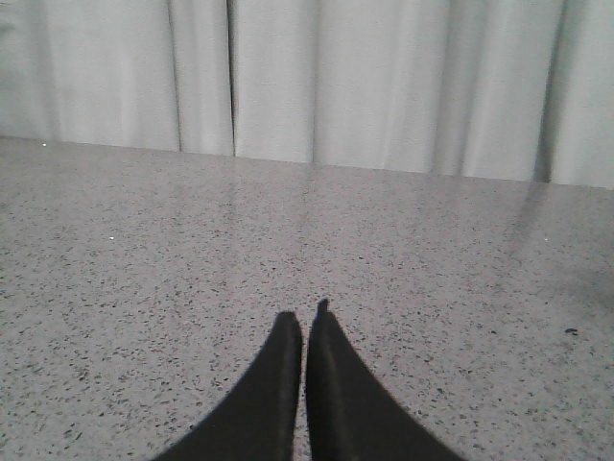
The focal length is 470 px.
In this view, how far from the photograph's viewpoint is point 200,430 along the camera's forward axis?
67mm

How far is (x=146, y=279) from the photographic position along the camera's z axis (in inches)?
13.11

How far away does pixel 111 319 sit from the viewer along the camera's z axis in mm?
287

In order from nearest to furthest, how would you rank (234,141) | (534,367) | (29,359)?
1. (29,359)
2. (534,367)
3. (234,141)

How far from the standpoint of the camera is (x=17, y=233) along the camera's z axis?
385 millimetres

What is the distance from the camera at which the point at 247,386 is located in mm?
79

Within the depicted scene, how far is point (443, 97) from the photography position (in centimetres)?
61.2

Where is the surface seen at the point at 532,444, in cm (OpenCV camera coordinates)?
(10.3, 10.7, 21.9)

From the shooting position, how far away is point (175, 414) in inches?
8.71

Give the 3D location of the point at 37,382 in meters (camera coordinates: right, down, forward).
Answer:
(-0.132, 0.084, 0.234)

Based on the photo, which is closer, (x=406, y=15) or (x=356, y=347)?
(x=356, y=347)

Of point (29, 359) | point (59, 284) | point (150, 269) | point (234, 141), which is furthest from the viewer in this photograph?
point (234, 141)

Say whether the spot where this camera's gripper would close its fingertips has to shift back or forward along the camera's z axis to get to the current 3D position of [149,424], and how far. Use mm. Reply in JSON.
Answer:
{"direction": "forward", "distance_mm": 99}

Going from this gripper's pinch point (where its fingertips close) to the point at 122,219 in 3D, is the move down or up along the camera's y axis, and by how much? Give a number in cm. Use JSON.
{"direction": "up", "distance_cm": 2.6}

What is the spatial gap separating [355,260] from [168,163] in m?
0.309

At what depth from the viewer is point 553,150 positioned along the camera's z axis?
24.68 inches

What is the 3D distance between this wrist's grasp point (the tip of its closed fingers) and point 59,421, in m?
0.159

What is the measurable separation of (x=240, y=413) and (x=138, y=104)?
58.9 cm

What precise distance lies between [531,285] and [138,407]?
0.286m

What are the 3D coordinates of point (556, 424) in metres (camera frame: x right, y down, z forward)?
(0.121, 0.103, 0.232)

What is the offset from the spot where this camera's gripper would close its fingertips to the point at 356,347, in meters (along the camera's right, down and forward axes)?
(0.029, 0.046, 0.160)

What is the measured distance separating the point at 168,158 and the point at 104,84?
12.0cm

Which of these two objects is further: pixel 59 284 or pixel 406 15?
pixel 406 15

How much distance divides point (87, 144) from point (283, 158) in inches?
10.39

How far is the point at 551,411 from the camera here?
0.784ft

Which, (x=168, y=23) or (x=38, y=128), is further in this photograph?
(x=38, y=128)

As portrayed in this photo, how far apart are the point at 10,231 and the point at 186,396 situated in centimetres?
25.1
